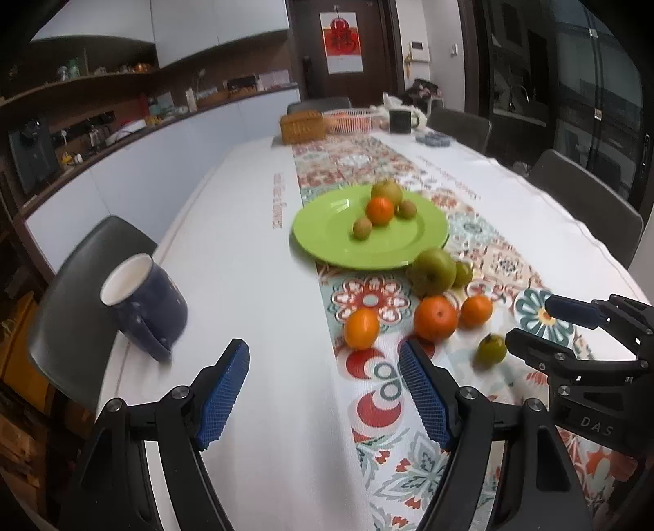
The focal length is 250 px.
camera to pixel (x=438, y=268) distance pls Somewhere near 22.6 cm.
please estimate depth for pixel (x=187, y=344) It's about 24.5 cm away.
From this vantage point, how far off is pixel (x=148, y=398)? Depth: 19.6 cm.
Of pixel (x=236, y=480) and pixel (x=184, y=157), is the latter farther from the camera? Return a boolean. true
What's the camera depth reading for pixel (x=532, y=282)? It's 24.2 cm away.
Pixel (x=327, y=96) is how far from the camera? Close to 187.4 cm.
Report the point-to-point distance between pixel (x=236, y=480) and pixel (x=327, y=96). Looks like 251.8 cm.
